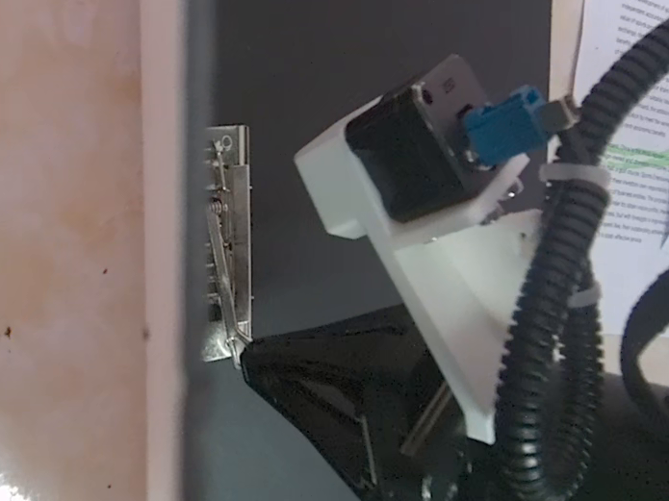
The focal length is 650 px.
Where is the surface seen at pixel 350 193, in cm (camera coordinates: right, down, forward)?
(0.2, -1.5, 19.0)

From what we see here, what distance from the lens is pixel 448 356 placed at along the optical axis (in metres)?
0.195

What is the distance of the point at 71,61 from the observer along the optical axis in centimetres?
24.0

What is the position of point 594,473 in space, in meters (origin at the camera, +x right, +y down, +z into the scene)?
(0.061, 0.052, 0.194)

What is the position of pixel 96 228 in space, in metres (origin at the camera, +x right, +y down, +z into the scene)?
(-0.100, -0.008, 0.257)

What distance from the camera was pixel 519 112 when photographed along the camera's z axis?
0.591ft

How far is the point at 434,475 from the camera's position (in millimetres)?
197

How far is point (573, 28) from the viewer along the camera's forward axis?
0.416 metres

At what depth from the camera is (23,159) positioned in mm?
234

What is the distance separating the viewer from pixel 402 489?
0.635 feet

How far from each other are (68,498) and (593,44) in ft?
1.221

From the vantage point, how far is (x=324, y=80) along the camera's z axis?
316 millimetres

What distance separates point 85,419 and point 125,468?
3.1 centimetres

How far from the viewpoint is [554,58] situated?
41.0 centimetres
